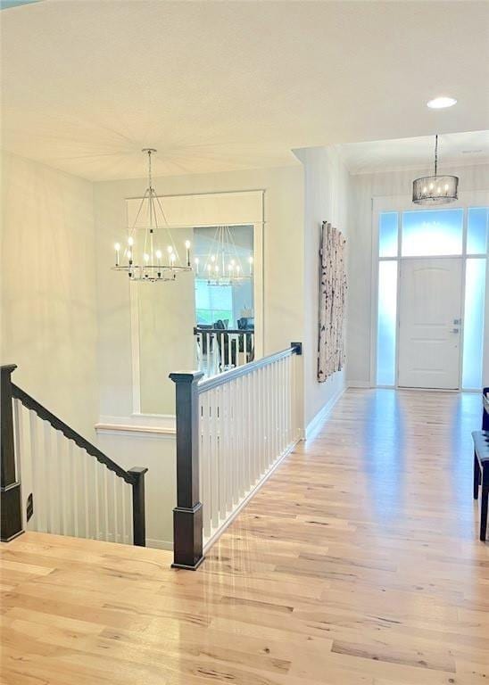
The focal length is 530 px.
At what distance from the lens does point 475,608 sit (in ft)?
7.70

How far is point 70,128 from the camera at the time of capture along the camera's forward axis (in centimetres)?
372

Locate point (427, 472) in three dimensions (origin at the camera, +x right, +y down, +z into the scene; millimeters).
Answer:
(1454, 1030, 4230)

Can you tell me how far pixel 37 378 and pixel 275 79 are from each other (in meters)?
3.26

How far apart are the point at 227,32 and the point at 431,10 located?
0.85 metres

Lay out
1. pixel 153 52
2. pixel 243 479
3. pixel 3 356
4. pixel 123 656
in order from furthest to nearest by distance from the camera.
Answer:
pixel 3 356
pixel 243 479
pixel 153 52
pixel 123 656

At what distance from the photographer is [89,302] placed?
5.52m

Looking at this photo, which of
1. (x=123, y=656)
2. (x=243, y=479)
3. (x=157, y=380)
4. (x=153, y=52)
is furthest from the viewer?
(x=157, y=380)

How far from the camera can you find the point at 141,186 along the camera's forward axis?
17.7 feet

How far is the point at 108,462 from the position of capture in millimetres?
4152

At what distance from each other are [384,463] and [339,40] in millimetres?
3233

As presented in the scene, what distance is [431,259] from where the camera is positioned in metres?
7.87

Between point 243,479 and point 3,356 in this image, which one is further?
point 3,356

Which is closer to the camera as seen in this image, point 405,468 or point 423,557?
point 423,557

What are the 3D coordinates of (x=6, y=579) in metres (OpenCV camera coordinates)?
(-1.17, 1.16, 2.62)

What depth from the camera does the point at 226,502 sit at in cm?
330

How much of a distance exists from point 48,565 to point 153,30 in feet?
8.61

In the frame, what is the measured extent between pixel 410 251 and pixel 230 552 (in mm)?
6242

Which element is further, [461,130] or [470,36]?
[461,130]

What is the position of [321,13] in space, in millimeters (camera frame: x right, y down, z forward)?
(316, -1346, 2184)

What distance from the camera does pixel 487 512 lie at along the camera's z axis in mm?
3162

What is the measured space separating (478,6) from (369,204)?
19.9 feet

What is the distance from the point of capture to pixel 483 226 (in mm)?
7648
